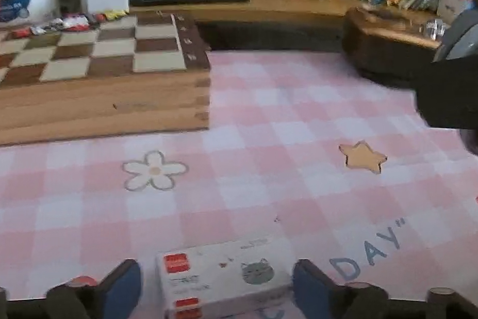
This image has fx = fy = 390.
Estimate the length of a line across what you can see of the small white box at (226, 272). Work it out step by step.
Physical size ≈ 3.2 cm
Endpoints: (220, 243), (236, 314)
Size in pixels = √((236 − 220)² + (314 − 243)²) = 73 px
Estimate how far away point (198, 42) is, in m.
0.272
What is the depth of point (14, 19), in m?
0.366
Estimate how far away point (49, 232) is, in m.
0.189
